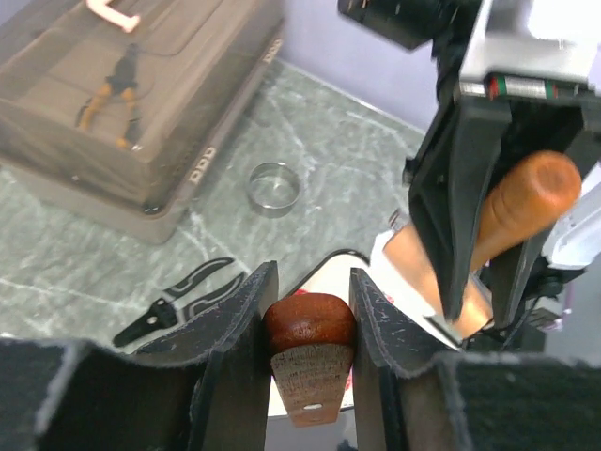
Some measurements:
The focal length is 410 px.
Q: please estimate depth for pixel column 557, row 74
A: Approximately 17.7 cm.
Q: How far into the scene is pixel column 145, row 273, counting from the camera?
A: I'd estimate 54.6 cm.
Q: Which is nearest the camera out of pixel column 22, row 303 and pixel column 470, row 319?
A: Pixel column 470, row 319, I think.
Q: Which sits in front relative to the camera, pixel column 21, row 160 or pixel column 252, row 143?
A: The closer one is pixel column 21, row 160.
Q: Tell me how far it is between pixel column 557, row 74 and pixel column 22, row 303.
A: About 57.5 cm apart.
Q: I want to know how far pixel column 238, row 281 is from the camera.
A: Pixel column 238, row 281 sits about 55.6 cm away.
